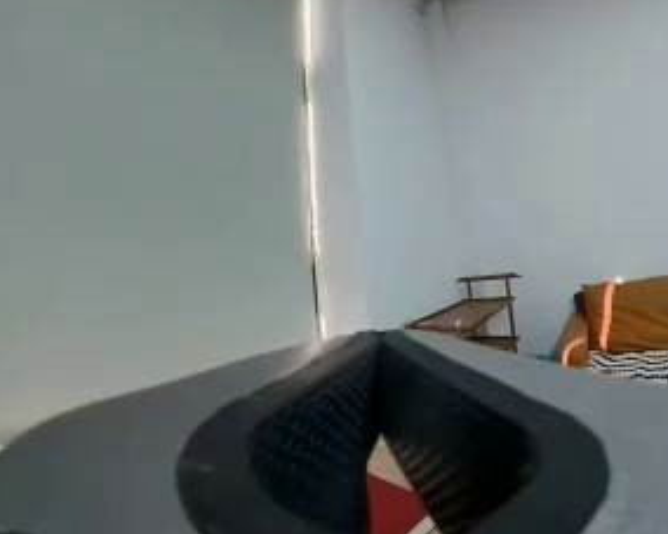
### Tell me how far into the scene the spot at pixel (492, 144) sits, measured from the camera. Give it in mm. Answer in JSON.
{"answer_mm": 1837}

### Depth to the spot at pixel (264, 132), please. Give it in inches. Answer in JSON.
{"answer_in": 48}

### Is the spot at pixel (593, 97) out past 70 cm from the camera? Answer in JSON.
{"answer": true}

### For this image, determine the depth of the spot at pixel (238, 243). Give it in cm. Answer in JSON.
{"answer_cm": 115}

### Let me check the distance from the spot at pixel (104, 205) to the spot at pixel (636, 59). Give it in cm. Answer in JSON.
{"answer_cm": 240}

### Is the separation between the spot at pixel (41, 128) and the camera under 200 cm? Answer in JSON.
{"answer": true}

